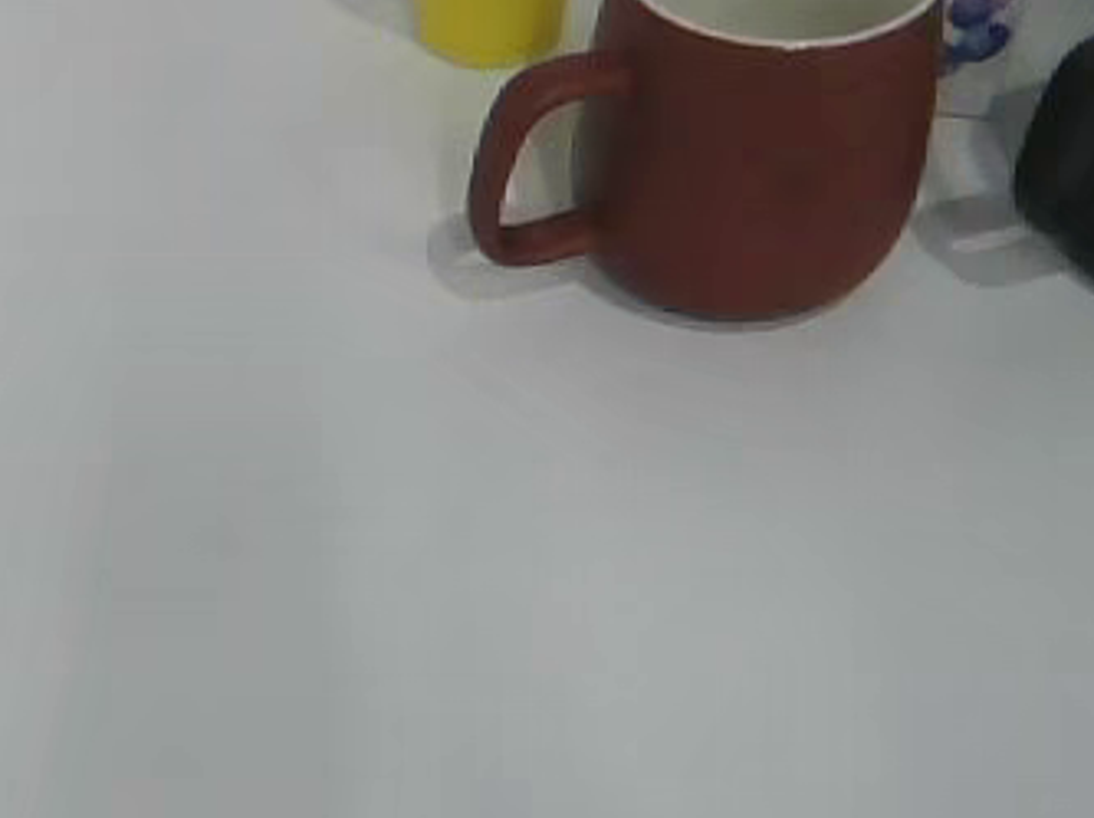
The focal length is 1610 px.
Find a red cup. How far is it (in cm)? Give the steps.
Pixel: (750, 103)
Edges: (582, 51), (929, 151)
Apparent size = sqrt((929 - 582)^2 + (151 - 51)^2) = 361 px
Physical size ≈ 8.9 cm
Depth = focal length * physical size / apparent size = 1610 * 8.9 / 361 = 39.7 cm
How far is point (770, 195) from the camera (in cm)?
39.0
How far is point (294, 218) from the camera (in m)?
0.47
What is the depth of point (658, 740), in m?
0.34
